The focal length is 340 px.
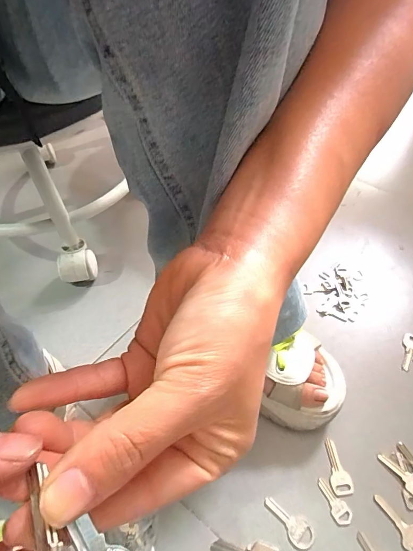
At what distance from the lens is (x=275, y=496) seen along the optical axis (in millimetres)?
328

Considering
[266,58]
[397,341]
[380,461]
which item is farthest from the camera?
[397,341]

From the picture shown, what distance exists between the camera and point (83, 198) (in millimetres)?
669

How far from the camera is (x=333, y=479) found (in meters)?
0.34

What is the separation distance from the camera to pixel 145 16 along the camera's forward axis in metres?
0.15

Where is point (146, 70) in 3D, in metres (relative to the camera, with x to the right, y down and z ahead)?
(-0.027, -0.094, 0.163)

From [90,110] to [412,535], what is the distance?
55.7 centimetres

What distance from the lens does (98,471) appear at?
0.10 m

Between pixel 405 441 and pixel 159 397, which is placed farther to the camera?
pixel 405 441

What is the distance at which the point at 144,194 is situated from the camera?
228 mm

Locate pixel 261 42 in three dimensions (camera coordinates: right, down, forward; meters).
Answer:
(0.021, -0.088, 0.134)

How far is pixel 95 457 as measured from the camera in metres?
0.10

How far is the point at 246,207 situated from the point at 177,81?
70 millimetres

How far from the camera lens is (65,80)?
296mm

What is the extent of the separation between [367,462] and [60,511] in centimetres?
34.8

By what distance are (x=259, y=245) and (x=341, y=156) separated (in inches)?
2.51

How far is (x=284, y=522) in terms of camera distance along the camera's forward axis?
0.31 metres

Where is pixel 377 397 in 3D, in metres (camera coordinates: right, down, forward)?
(0.199, 0.142, 0.386)

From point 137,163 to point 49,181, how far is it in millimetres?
260

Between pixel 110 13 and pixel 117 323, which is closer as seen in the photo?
pixel 110 13

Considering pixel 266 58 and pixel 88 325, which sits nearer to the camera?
pixel 266 58

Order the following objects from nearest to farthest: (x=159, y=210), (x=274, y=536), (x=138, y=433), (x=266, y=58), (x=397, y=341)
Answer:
(x=138, y=433)
(x=266, y=58)
(x=159, y=210)
(x=274, y=536)
(x=397, y=341)

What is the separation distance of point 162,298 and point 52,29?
21.2 centimetres
